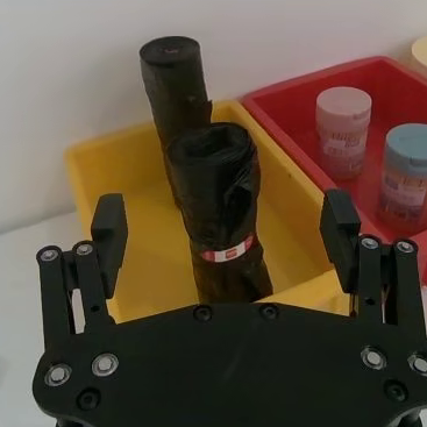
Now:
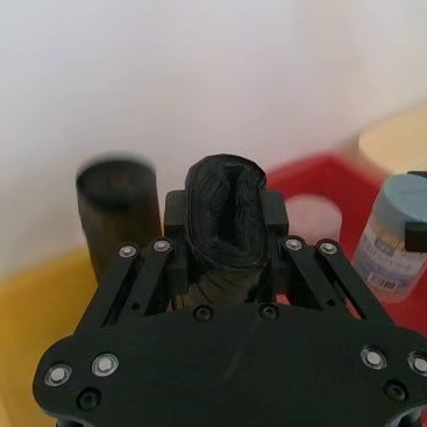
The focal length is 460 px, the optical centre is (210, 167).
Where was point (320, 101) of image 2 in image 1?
[372, 3]
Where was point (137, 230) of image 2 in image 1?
[181, 86]
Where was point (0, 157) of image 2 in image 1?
[88, 36]
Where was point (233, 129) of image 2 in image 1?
[281, 24]
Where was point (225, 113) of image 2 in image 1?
[272, 9]
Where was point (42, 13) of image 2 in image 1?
out of view
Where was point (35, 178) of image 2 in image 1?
[115, 56]
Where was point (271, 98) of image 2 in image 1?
out of view
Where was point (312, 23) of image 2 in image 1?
out of view
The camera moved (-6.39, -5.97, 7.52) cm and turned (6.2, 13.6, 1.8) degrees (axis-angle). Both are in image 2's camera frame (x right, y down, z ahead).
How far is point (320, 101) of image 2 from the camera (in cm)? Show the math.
Same point in image 1: (372, 3)
Lens distortion: small
Without the rotation = (372, 3) rotated by (-6.2, -13.6, -1.8) degrees = (250, 61)
Disparity in x = 250 - 320 = -70 px
Pixels from centre = 250 - 210 = 40 px
Depth = (focal length × move right - pixels from centre × move ahead) / disparity = (460 × (-6.39) - 40 × 7.52) / (-70) = (-2939.4 - 300.8) / (-70) = -3240.2 / (-70) = 46.3 cm
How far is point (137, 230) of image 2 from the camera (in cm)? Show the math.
Same point in image 1: (181, 86)
Lens distortion: small
Without the rotation = (181, 86) rotated by (-6.2, -13.6, -1.8) degrees = (67, 137)
Disparity in y = 137 - 230 = -93 px
Pixels from centre = 137 - 167 = -30 px
Depth = (focal length × move down - pixels from centre × move ahead) / disparity = (460 × (-5.97) - (-30) × 7.52) / (-93) = (-2746.2 - (-225.6)) / (-93) = -2520.6 / (-93) = 27.1 cm
